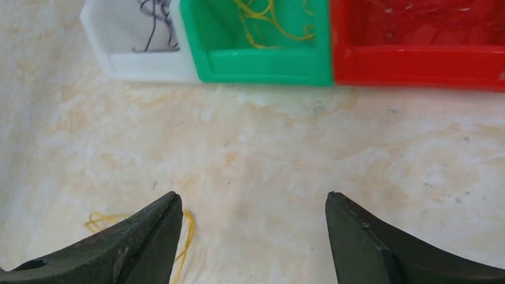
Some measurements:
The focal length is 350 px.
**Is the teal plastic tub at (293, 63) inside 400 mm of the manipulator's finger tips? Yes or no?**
Yes.

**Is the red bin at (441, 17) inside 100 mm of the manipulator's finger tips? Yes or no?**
No.

